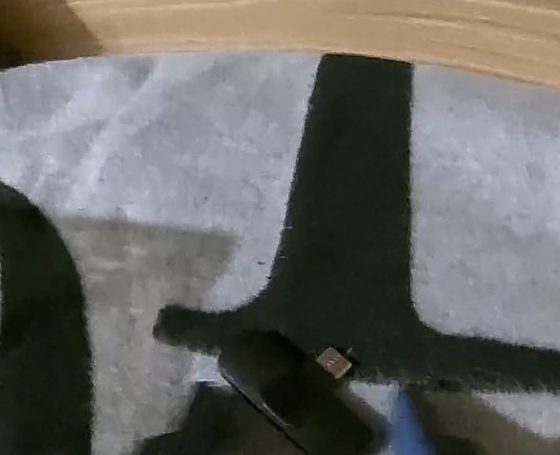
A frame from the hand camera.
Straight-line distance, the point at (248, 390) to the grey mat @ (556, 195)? About 12.6 cm
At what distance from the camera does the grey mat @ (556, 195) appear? About 15.8 cm
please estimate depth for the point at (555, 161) About 16.3 cm
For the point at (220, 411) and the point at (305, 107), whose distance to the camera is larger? The point at (305, 107)
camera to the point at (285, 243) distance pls About 15.4 cm
